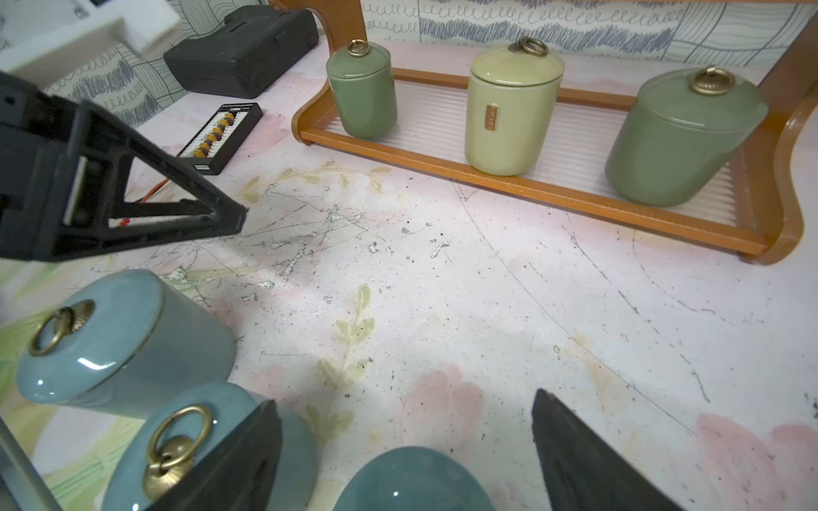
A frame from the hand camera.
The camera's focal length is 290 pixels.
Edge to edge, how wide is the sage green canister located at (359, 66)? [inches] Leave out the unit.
3
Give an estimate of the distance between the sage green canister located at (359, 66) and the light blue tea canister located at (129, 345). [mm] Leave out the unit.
292
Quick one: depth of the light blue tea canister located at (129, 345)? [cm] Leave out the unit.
16
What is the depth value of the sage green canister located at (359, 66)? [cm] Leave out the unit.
30
